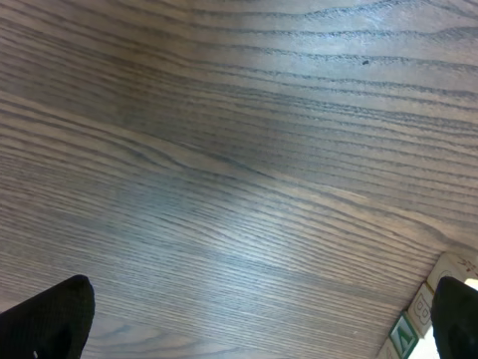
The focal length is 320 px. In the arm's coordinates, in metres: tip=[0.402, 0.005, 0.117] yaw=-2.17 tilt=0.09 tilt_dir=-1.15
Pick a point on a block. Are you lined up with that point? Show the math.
Block: at (457, 267)
Going straight down, the gripper lands at: (248, 162)
Error right in the image: about 0.149 m
Error up in the image: about -0.075 m
Image right, in the arm's axes = (cos(yaw), sin(yaw)) = (cos(-2.17), sin(-2.17)) = (-0.564, -0.826)
Image up, in the arm's axes = (-sin(yaw), cos(yaw)) = (0.826, -0.564)
Move = error right * image right + error up * image up = 0.149 * (-0.564, -0.826) + (-0.075) * (0.826, -0.564) = (-0.146, -0.081) m
Goal = tip + move = (0.402, 0.005) + (-0.146, -0.081) = (0.256, -0.076) m
Distance to move = sqrt((-0.146)^2 + (-0.081)^2) = 0.167 m
Lined up (within 0.02 m)? 0.167 >= 0.02, so no
